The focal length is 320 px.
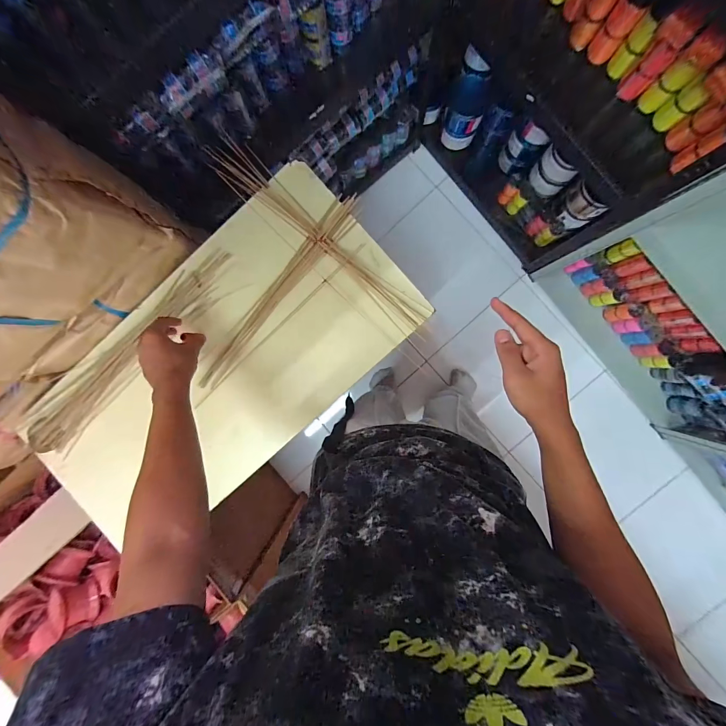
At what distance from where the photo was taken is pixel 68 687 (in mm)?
198

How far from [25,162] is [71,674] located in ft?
1.648

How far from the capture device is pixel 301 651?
0.184 metres

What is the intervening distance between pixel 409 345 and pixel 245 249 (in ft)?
2.786

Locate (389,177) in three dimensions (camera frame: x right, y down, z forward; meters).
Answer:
(0.109, -0.773, 1.353)

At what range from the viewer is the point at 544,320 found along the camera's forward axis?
1357 mm

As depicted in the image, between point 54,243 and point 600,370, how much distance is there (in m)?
1.698

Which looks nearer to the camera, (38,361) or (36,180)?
(36,180)

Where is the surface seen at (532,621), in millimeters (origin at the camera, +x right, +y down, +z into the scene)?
(106, 161, 202)

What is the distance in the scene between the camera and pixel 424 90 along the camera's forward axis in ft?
3.769

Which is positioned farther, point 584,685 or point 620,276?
point 620,276

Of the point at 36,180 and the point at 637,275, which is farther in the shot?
the point at 637,275

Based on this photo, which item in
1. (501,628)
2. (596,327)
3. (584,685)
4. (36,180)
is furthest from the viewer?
(596,327)

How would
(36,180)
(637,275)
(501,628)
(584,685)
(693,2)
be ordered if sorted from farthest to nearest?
(637,275)
(693,2)
(36,180)
(501,628)
(584,685)

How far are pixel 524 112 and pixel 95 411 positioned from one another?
1448 mm

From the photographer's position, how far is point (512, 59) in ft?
3.220

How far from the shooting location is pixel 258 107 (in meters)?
0.761

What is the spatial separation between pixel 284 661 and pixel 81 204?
54.7cm

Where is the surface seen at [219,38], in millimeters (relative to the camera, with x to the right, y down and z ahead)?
(-250, -566, 565)

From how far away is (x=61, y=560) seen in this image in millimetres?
844

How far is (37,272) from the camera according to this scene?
422 millimetres

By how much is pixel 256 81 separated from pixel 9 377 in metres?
0.759

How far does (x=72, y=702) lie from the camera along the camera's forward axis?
0.636ft
